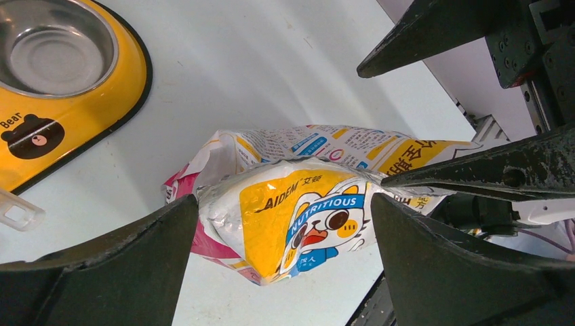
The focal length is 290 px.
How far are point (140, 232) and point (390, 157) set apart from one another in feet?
0.785

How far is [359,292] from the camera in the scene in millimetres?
466

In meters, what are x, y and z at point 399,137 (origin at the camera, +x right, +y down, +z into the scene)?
(0.112, -0.027, 0.297)

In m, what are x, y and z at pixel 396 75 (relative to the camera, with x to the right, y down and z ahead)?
(0.231, -0.190, 0.627)

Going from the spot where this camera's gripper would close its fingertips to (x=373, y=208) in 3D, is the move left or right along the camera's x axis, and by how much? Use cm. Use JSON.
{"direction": "right", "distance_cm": 4.5}

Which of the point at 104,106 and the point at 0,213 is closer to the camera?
the point at 0,213

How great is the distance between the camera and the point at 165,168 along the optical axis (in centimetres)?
39.5

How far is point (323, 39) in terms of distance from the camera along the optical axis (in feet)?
1.864

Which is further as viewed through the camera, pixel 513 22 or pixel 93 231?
pixel 93 231

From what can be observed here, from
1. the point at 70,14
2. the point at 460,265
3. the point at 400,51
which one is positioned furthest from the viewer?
the point at 70,14

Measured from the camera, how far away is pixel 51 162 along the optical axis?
13.28 inches

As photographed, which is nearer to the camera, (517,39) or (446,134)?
(517,39)

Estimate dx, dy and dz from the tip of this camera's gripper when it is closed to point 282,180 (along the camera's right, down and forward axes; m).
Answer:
(-0.002, -0.007, 0.039)

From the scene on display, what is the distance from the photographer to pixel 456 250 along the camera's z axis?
0.076 metres

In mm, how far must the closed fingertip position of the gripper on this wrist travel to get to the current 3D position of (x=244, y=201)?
42

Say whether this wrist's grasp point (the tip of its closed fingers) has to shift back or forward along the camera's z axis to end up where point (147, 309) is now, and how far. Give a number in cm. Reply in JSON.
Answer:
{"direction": "back", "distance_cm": 5.7}

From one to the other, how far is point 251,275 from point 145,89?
1.034ft

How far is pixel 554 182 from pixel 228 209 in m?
0.155

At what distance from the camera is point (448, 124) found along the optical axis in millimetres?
658

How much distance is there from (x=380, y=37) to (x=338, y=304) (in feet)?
1.782

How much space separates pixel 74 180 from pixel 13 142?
71 millimetres

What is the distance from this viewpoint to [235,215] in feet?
0.603

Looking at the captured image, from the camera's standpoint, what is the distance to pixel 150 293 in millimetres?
94

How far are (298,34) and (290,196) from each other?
1.410 ft

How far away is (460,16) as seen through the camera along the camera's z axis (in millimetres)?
156

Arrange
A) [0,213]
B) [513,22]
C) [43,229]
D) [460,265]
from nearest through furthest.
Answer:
[460,265] → [513,22] → [0,213] → [43,229]

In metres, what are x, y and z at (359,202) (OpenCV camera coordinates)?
(0.067, 0.037, 0.280)
